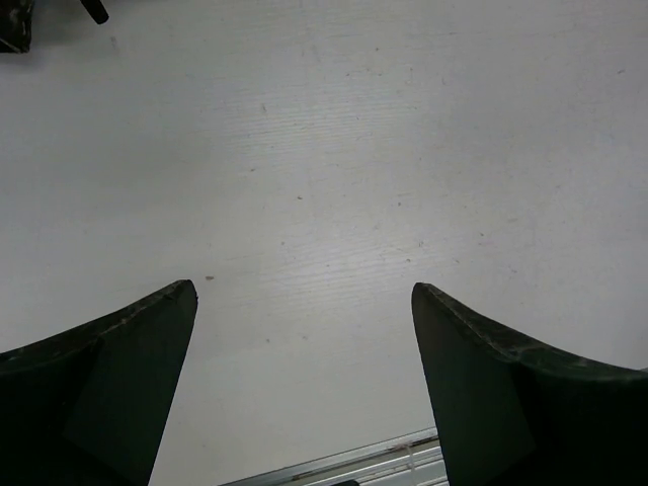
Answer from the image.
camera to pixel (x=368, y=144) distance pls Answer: Looks like 35.6 cm.
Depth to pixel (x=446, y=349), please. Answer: About 11.1 cm from the camera.
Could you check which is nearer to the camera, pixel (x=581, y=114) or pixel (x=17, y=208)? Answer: Closer: pixel (x=17, y=208)
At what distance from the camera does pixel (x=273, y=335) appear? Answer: About 37.0 cm.
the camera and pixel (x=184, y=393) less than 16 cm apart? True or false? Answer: False.
